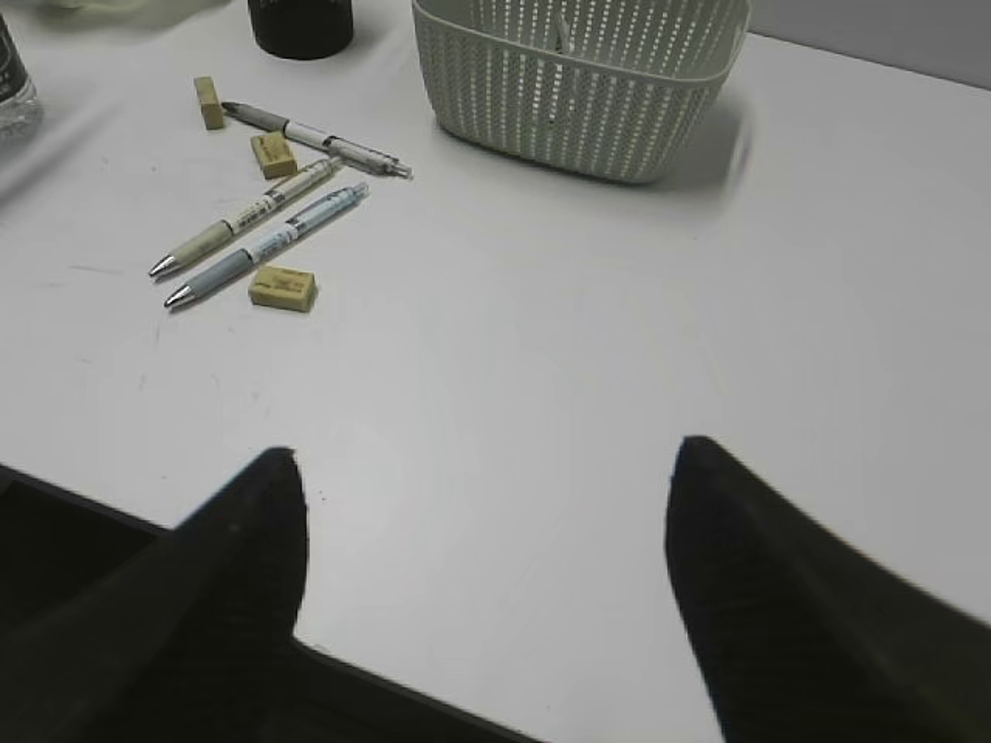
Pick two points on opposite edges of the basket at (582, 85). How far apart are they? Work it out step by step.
Physical size ≈ 18.6 cm
Edge pixels: (428, 91), (717, 91)
Size in the image = 717 − 428 = 289 px
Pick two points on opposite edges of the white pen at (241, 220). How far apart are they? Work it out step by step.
Physical size ≈ 14.3 cm
Edge pixels: (152, 276), (340, 159)
Size in the image = √((340 − 152)² + (276 − 159)²) = 221 px
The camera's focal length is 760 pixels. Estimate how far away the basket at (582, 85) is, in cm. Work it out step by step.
Distance = focal length × physical size ÷ size in the image = 760 × 18.6 ÷ 289 = 48.9 cm
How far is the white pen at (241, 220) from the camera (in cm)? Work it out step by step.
Distance = focal length × physical size ÷ size in the image = 760 × 14.3 ÷ 221 = 49.2 cm
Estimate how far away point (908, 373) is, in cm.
42.8
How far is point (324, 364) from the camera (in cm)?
40.8
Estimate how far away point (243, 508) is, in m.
0.10
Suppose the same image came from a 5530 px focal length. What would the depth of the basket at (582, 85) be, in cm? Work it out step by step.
Distance = focal length × physical size ÷ size in the image = 5530 × 18.6 ÷ 289 = 355.9 cm
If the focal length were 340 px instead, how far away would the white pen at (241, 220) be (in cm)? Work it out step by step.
Distance = focal length × physical size ÷ size in the image = 340 × 14.3 ÷ 221 = 22.0 cm
